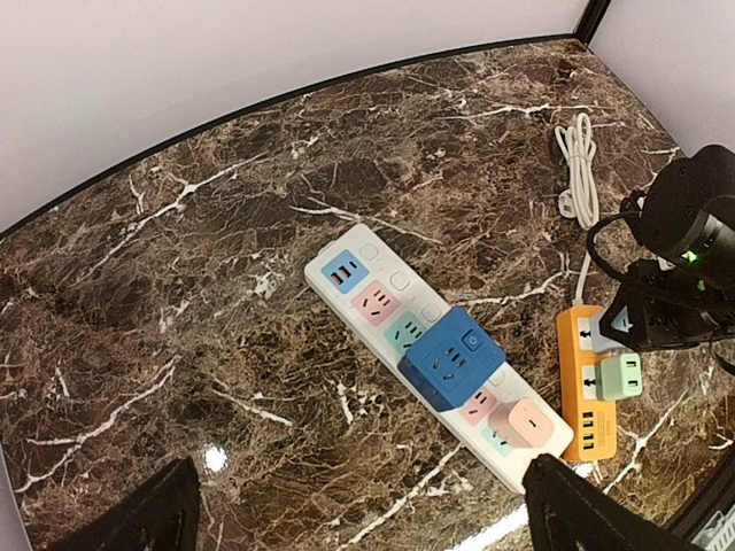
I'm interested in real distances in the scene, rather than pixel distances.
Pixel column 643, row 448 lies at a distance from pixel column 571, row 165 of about thirty-five centimetres.
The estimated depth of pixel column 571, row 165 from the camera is forty-three centimetres.
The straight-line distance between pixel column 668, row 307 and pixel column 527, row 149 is thirty-one centimetres.
